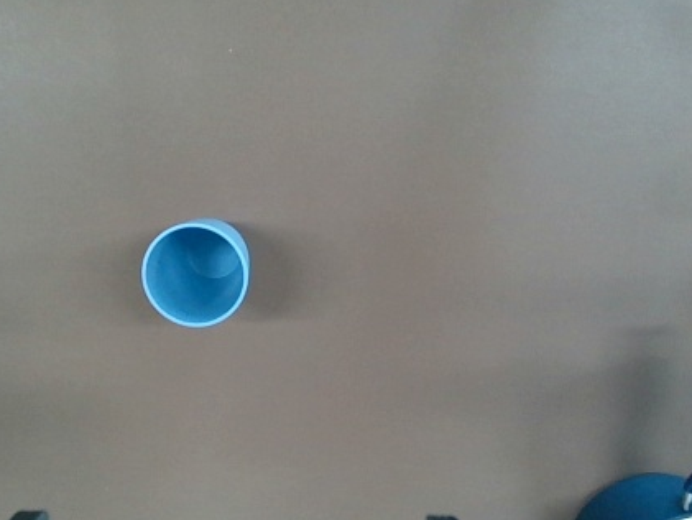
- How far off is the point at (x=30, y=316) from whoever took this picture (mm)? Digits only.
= 570
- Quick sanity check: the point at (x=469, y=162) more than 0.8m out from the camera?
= nope
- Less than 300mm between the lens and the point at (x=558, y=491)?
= nope
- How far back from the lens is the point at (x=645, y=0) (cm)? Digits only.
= 55.5
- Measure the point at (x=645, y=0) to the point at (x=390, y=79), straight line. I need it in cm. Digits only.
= 21.5
